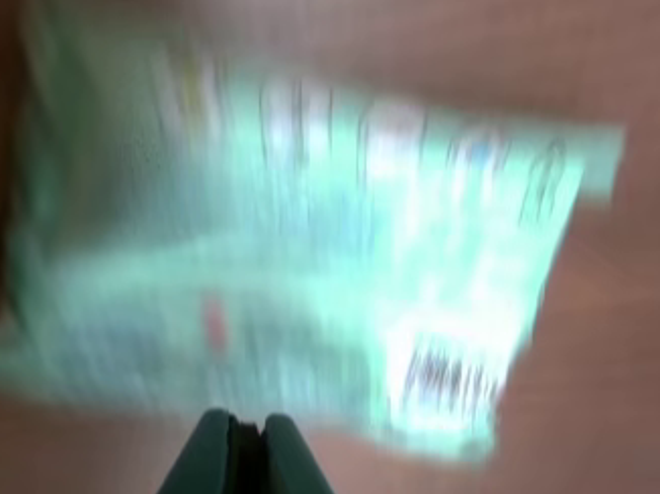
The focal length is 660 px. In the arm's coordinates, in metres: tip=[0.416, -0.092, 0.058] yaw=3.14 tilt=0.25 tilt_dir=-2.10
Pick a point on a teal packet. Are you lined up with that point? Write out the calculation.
Teal packet: pixel (288, 229)
Spot straight below the gripper: (214, 320)
Offset right in the picture ≈ 0.016 m
Offset up in the picture ≈ 0.020 m
Picture right, in the arm's axes = (cos(yaw), sin(yaw)) = (cos(3.14), sin(3.14)) = (-1.000, 0.002)
Picture up, in the arm's axes = (-sin(yaw), cos(yaw)) = (-0.002, -1.000)
Move = offset right · picture right + offset up · picture up = 0.016 · (-1.000, 0.002) + 0.020 · (-0.002, -1.000) = (-0.016, -0.020) m
New position = tip + move = (0.416, -0.092) + (-0.016, -0.020) = (0.400, -0.112) m
Distance to move = √((-0.016)² + (-0.020)²) = 0.026 m
Lined up (within 0.02 m)? 0.026 ≥ 0.02, so no
